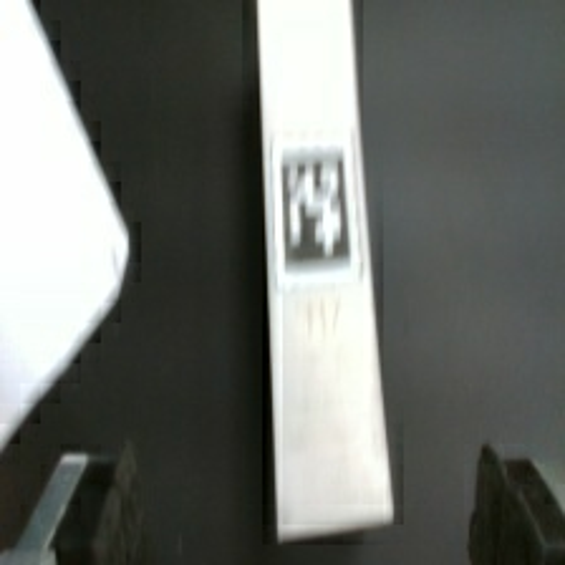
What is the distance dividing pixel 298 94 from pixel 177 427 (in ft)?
0.247

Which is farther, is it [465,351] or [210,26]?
[210,26]

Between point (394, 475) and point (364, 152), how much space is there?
7.0 cm

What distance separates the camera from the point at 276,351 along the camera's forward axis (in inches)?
4.43

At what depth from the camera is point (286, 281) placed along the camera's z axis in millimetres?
116

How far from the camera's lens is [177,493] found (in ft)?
0.438

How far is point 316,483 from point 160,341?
0.067 meters

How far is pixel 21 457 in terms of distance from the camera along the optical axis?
13.4 centimetres

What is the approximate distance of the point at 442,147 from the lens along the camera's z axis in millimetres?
160

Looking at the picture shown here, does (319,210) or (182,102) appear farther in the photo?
(182,102)

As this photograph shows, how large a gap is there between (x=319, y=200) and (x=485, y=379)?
0.242 feet

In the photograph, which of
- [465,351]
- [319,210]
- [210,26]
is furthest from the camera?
[210,26]

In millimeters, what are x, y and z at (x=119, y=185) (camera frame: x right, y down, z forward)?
(-64, -20, 153)

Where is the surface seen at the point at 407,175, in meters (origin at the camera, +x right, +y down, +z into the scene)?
(0.048, -0.023, 0.158)

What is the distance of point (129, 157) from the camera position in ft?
0.511

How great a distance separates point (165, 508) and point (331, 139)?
0.285 ft

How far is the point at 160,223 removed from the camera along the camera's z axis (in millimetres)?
151

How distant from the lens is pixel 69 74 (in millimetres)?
161

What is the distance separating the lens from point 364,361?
112 mm

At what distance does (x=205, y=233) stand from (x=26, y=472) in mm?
75

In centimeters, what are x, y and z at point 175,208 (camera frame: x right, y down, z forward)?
(-4.2, -1.5, 15.2)

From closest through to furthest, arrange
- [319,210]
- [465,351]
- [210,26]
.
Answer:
[319,210]
[465,351]
[210,26]
